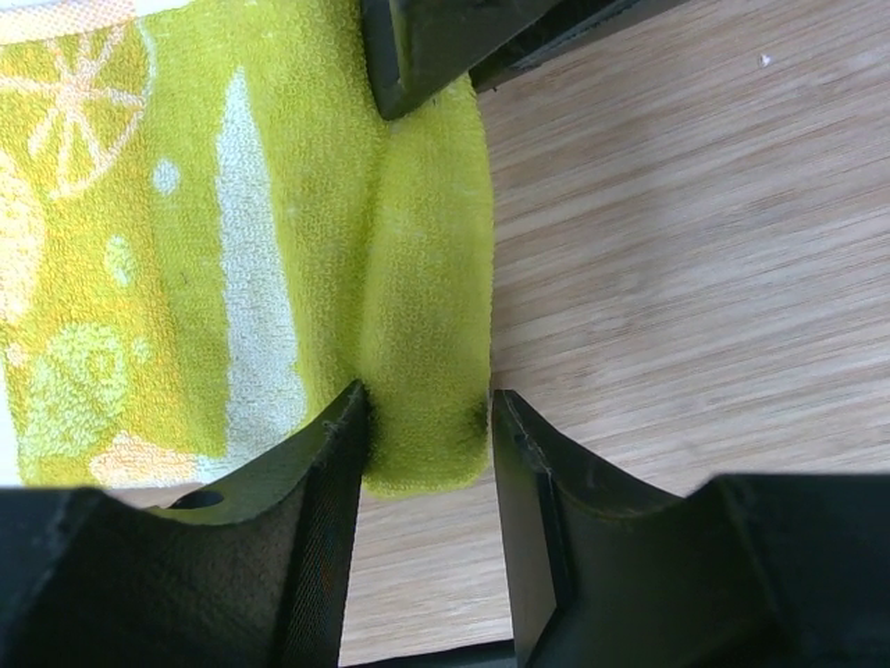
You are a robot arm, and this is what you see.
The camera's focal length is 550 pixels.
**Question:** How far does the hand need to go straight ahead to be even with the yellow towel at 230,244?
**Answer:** 33 millimetres

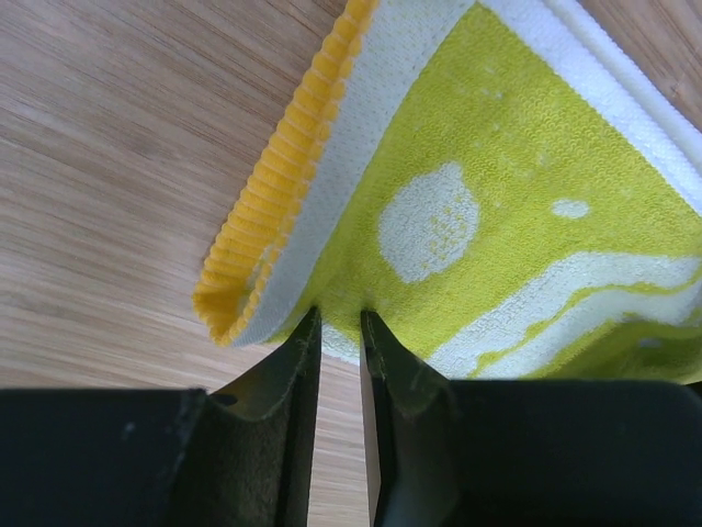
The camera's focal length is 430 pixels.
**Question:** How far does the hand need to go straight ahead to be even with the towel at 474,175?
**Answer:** 10 millimetres

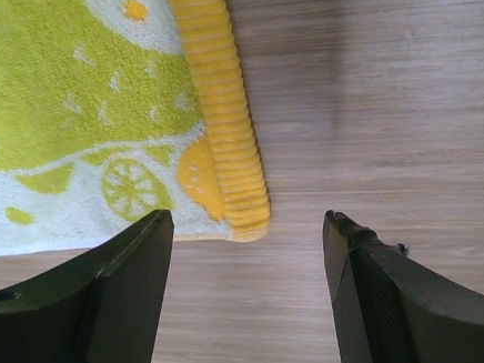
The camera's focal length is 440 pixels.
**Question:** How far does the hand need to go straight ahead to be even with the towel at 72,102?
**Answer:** 53 millimetres

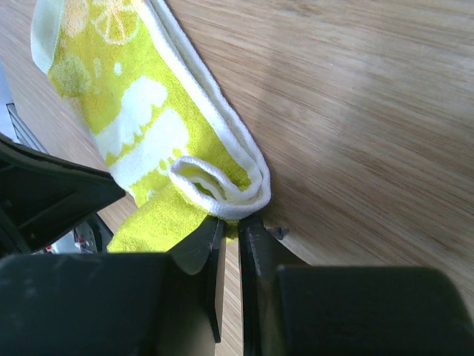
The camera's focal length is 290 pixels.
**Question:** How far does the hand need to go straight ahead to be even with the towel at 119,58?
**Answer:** 74 millimetres

